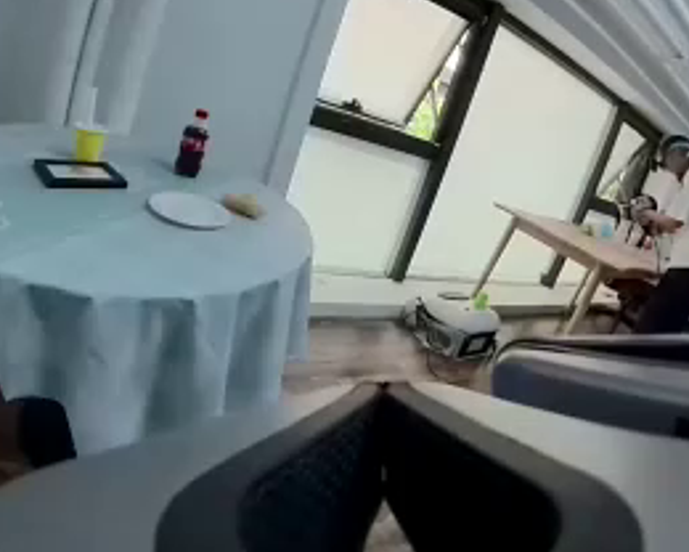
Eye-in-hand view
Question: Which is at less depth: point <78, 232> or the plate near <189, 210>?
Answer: Point <78, 232>.

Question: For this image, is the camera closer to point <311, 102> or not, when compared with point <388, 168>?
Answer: Yep.

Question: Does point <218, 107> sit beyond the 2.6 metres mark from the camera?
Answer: Nope.

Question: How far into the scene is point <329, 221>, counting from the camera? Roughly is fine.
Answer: 2.1 metres.

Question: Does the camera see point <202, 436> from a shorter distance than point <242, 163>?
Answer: Yep.

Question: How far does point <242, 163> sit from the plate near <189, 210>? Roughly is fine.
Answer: 0.8 metres.

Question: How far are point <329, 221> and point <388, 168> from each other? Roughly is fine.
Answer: 0.4 metres.

